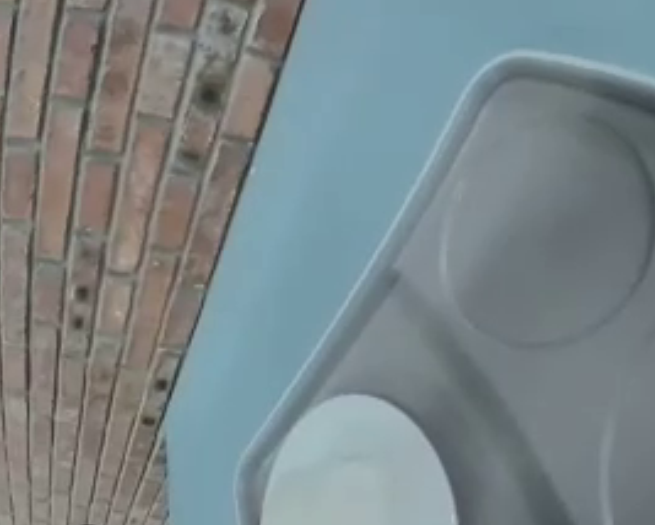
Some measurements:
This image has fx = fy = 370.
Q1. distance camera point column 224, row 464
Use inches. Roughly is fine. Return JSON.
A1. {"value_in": 15}

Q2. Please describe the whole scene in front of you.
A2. A grey, tray-like object with a raised rim and a round outline on its surface fills much of the right side, with a smooth, pale rounded shape at the bottom. Behind it is a plain blue surface. Along the left is a reddish-brown brick pattern with lighter mortar lines and a few dark spots.

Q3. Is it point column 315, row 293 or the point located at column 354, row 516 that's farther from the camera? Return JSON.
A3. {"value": "point column 315, row 293"}

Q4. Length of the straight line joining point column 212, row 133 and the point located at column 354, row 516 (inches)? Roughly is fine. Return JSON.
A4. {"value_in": 21}

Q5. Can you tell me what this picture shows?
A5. It shows a grey tray-like object with a raised rim and a pale rounded shape over it, against a blue surface beside an area of brick.

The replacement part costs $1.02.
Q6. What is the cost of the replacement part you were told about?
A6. $1.02

